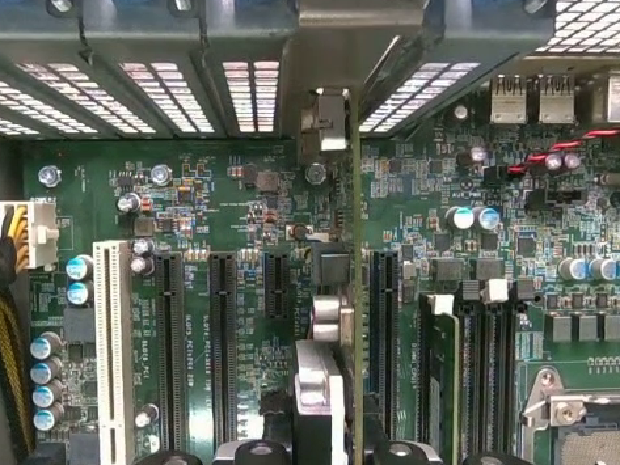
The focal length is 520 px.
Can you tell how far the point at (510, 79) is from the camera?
Close to 18.6 cm.
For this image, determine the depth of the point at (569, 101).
19.0 cm, roughly.
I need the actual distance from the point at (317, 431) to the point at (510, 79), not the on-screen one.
Around 13.9 cm, point to point.
